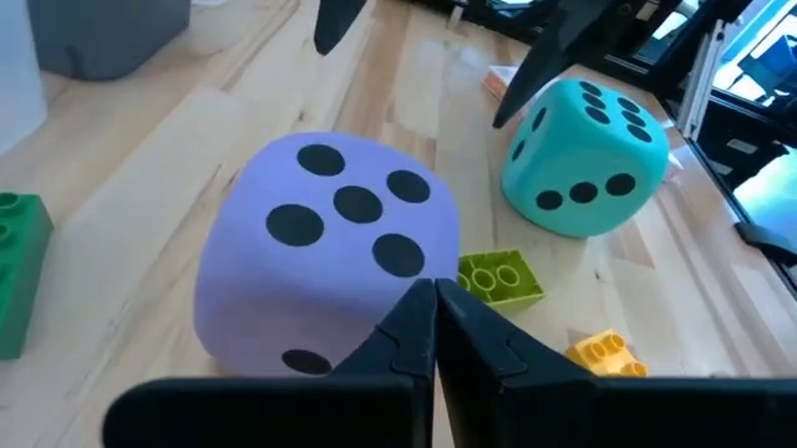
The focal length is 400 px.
Which of the green brick located at column 26, row 224 or the teal die located at column 585, row 167 would a right-to-left scan of the image pass over first?
=> the teal die
Facing the camera, which way do I nudge the green brick located at column 26, row 224 so it gets nearer the teal die located at column 585, row 167, my right or left?
=> left
